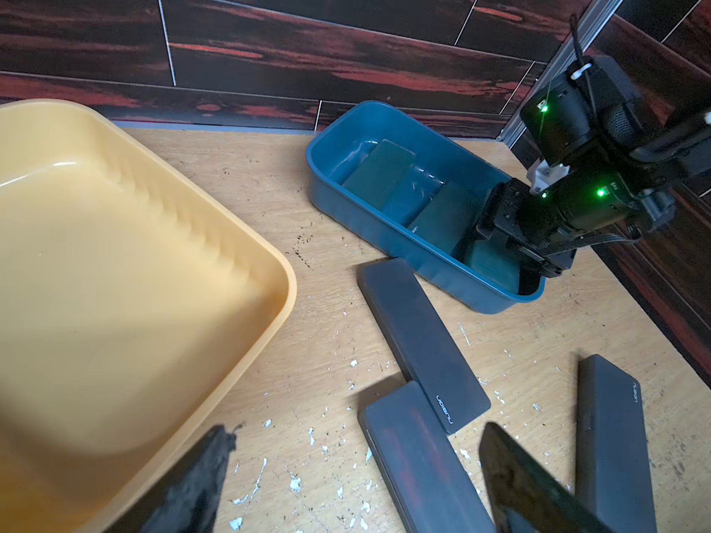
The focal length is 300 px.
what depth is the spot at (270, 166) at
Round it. approximately 18 inches
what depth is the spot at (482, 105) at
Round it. approximately 26 inches
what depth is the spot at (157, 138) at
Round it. approximately 16 inches
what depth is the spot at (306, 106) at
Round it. approximately 20 inches
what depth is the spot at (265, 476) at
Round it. approximately 10 inches
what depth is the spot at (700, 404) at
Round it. approximately 18 inches
